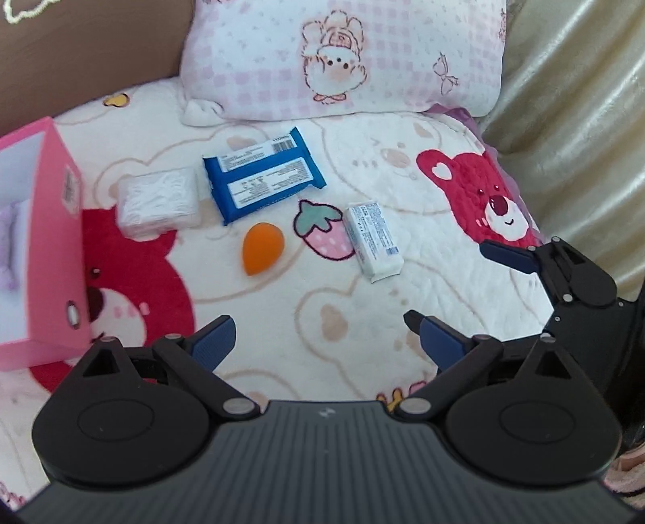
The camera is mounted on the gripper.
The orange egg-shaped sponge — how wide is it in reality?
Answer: ~40 mm
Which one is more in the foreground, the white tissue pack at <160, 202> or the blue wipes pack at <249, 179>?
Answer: the white tissue pack
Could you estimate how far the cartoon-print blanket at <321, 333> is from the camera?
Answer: ~288 mm
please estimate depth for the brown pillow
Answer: ~254 mm
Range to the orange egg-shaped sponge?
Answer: ~283 mm
